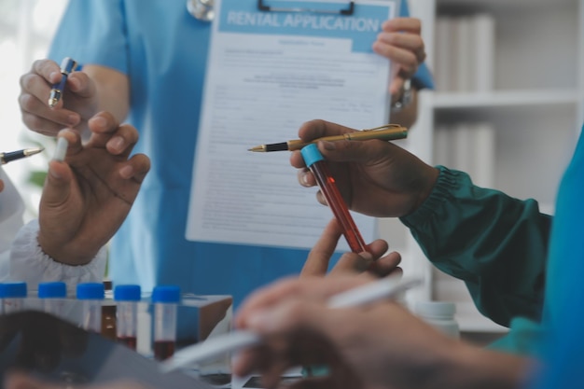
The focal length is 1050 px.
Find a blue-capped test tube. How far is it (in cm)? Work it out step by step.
Position in the image: (165, 320)
Endpoints: (163, 359), (166, 285)
Size in pixels = sqrt((166 - 163)**2 + (359 - 285)**2) = 74 px
Physical size ~ 5.7 cm
Depth = focal length * physical size / size in pixels = 1050 * 5.7 / 74 = 80.9 cm
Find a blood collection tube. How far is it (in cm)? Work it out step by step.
Position in the image: (333, 197)
Endpoints: (307, 145), (361, 252)
Size in pixels = sqrt((361 - 307)**2 + (252 - 145)**2) = 120 px
Physical size ~ 10.5 cm
Depth = focal length * physical size / size in pixels = 1050 * 10.5 / 120 = 91.9 cm
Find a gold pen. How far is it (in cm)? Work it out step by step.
Position in the image: (356, 135)
Endpoints: (248, 150), (407, 130)
Size in pixels = sqrt((407 - 248)**2 + (150 - 130)**2) = 160 px
Physical size ~ 14.8 cm
Depth = focal length * physical size / size in pixels = 1050 * 14.8 / 160 = 97.1 cm
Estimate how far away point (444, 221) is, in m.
0.99
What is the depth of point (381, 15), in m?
1.21
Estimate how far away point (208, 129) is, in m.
1.20
